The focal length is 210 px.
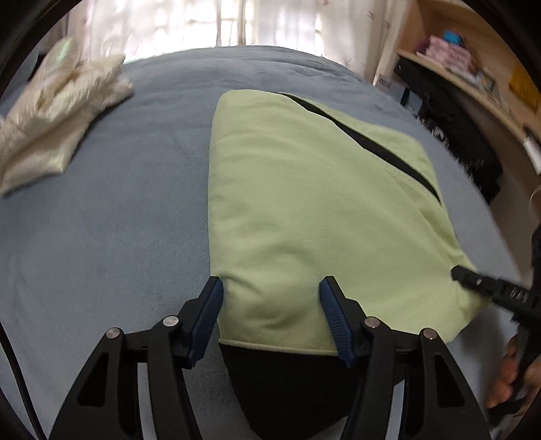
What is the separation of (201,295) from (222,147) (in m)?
0.124

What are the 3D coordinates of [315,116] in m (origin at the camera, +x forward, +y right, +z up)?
(0.199, 0.049, 0.122)

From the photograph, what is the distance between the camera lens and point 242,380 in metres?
0.094

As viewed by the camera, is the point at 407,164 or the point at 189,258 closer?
the point at 189,258

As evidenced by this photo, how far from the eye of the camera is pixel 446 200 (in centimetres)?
24.6

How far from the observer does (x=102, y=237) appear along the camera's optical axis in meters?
0.136

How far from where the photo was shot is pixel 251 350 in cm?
9.5

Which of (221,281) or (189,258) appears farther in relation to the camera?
(189,258)

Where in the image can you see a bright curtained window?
(236,24)

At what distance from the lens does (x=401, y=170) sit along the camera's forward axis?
200 mm

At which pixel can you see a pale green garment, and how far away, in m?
[304, 209], 0.128 m

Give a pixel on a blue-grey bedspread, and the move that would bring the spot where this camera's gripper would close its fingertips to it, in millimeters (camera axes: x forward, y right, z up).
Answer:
(101, 237), offset (5, -143, 28)

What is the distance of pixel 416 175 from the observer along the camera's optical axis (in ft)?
0.647

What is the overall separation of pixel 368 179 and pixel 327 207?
0.058 metres

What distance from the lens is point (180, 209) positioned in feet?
0.542

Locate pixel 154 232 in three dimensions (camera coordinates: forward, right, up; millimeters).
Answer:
(148, -92, -2)

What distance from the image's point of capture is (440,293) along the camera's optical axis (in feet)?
0.405

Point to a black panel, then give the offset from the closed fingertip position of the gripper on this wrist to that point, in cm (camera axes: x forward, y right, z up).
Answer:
[287,379], offset (-3.9, 1.0, -4.6)

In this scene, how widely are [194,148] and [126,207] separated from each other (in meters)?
0.104

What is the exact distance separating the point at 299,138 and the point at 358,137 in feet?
0.340

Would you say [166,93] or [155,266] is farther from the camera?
[166,93]
